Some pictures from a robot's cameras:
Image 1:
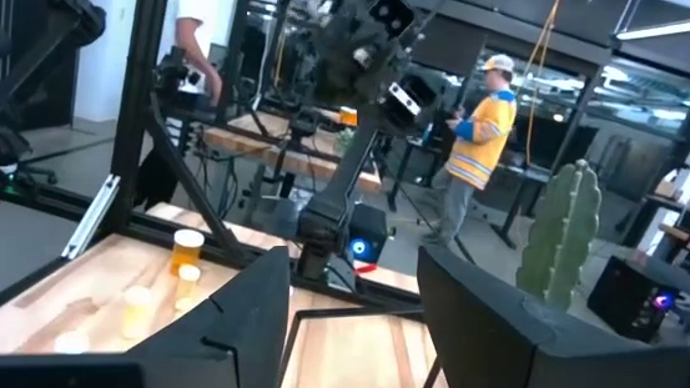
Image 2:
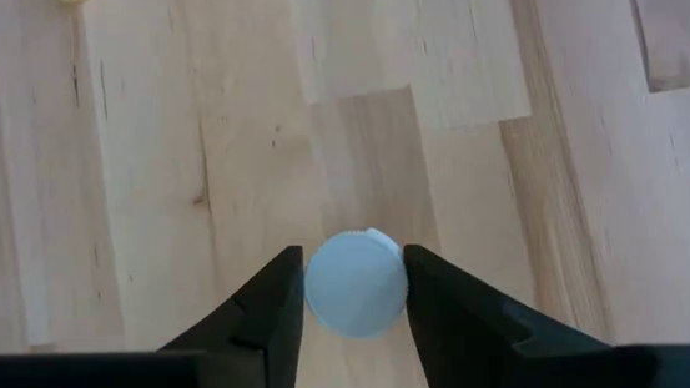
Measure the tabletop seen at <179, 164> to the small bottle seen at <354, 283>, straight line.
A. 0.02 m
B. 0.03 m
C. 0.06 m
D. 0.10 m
D
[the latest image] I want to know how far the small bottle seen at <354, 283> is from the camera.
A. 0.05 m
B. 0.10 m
B
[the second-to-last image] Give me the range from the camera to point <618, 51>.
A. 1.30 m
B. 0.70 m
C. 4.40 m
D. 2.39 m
C
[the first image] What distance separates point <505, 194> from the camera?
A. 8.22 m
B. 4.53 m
B
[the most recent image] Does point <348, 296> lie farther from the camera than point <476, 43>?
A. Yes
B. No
B
